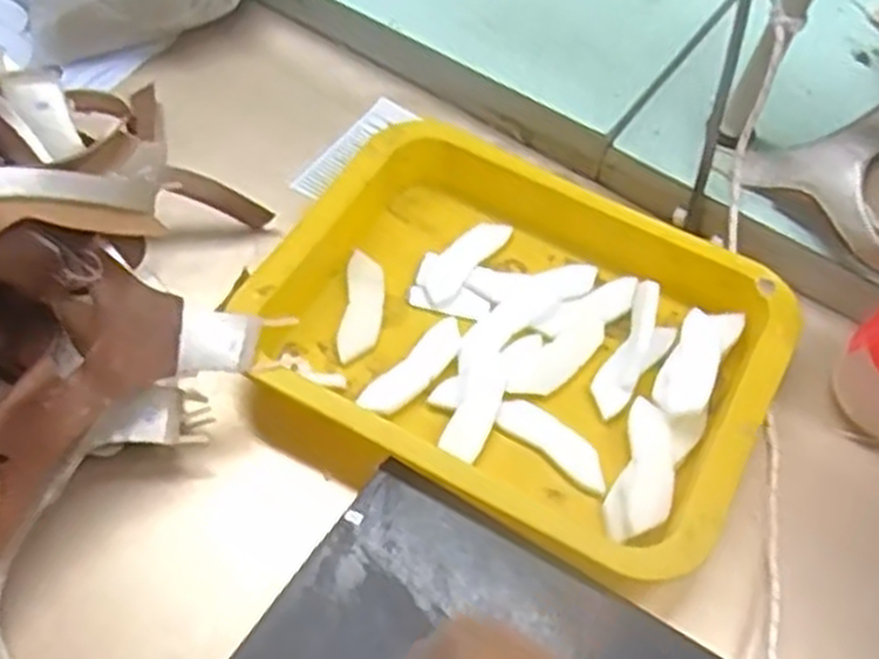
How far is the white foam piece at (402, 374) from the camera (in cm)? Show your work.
Opposite edges: (362, 408), (457, 321)
Physical size ≈ 6.7 cm
Apparent size = √((457 - 362)² + (408 - 321)²) = 129 px
Focal length ≈ 930 px
Depth = focal length · physical size / apparent size = 930 · 6.7 / 129 = 48.3 cm
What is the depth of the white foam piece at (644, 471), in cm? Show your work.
Opposite edges: (658, 408), (619, 543)
Physical size ≈ 6.9 cm
Apparent size = √((658 - 619)² + (543 - 408)²) = 141 px
Depth = focal length · physical size / apparent size = 930 · 6.9 / 141 = 45.5 cm
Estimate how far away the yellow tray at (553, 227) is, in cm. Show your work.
Opposite edges: (264, 258), (741, 475)
Physical size ≈ 27.8 cm
Apparent size = √((741 - 264)² + (475 - 258)²) = 524 px
Depth = focal length · physical size / apparent size = 930 · 27.8 / 524 = 49.3 cm
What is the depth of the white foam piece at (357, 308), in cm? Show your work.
Opposite edges: (362, 250), (344, 365)
Physical size ≈ 6.3 cm
Apparent size = √((362 - 344)² + (365 - 250)²) = 116 px
Depth = focal length · physical size / apparent size = 930 · 6.3 / 116 = 50.5 cm
